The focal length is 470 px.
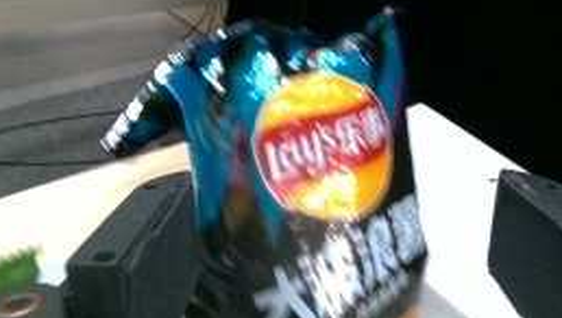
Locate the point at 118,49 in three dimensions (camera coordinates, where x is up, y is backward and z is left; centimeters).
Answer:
(42.0, -184.4, 61.9)

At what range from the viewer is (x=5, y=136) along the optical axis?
134.1 centimetres

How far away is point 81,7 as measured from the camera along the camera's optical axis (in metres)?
1.490

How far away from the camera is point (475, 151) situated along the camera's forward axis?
0.513 m

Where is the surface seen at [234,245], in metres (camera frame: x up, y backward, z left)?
(-0.023, -0.128, 0.013)

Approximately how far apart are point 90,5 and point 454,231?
144.2 centimetres

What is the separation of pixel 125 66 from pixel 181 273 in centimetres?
180.2

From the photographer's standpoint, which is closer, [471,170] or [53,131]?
[471,170]

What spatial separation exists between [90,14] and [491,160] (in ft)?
4.557

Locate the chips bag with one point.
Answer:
[316,214]

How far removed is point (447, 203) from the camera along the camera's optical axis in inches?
16.72

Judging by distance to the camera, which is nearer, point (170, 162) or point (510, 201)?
point (510, 201)

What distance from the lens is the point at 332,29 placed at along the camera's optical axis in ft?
4.691

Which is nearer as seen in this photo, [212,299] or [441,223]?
[212,299]

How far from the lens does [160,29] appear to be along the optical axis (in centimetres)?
204.6

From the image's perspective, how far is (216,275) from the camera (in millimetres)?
130

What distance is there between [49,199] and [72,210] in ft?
0.066

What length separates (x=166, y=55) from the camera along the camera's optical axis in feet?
6.206
